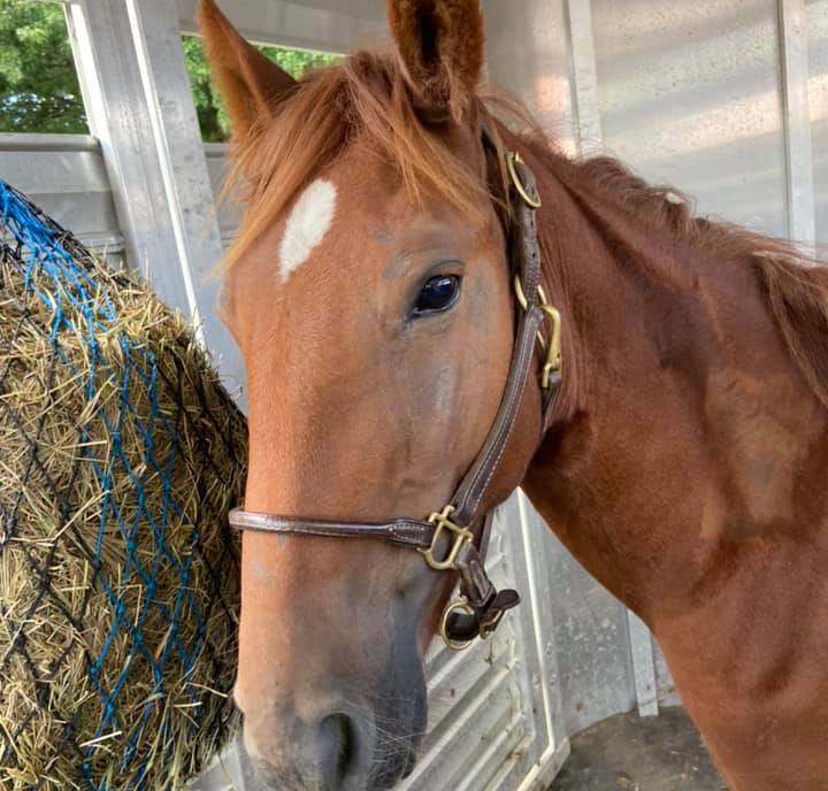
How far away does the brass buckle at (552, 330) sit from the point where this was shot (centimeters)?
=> About 77.3 cm.
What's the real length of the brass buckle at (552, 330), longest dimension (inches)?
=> About 3.3 in.
